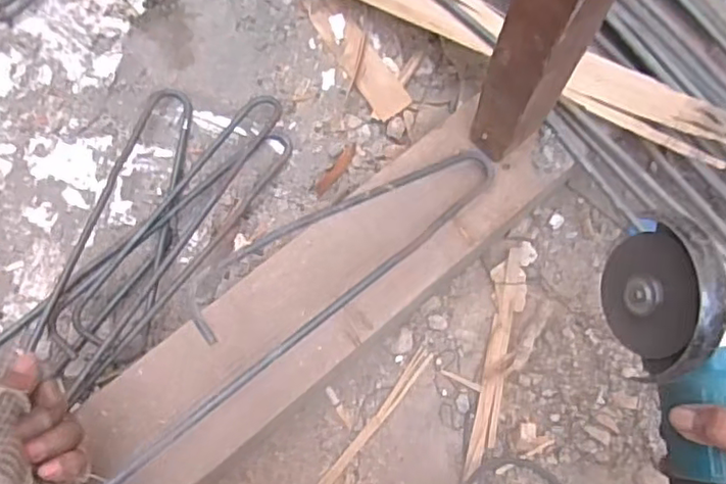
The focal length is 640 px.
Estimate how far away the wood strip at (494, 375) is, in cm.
61.9
